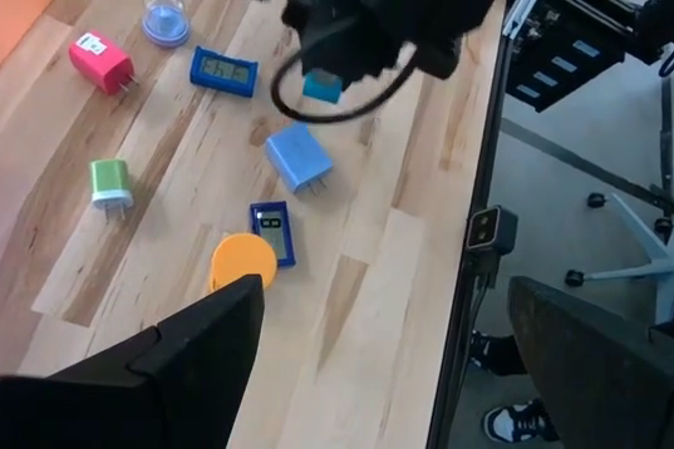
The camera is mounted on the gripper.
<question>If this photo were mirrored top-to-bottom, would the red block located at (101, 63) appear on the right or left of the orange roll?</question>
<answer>left</answer>
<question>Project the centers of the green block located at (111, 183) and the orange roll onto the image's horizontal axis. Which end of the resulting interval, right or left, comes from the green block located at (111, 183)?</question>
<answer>left</answer>
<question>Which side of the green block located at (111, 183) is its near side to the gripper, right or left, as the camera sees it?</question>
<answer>right</answer>
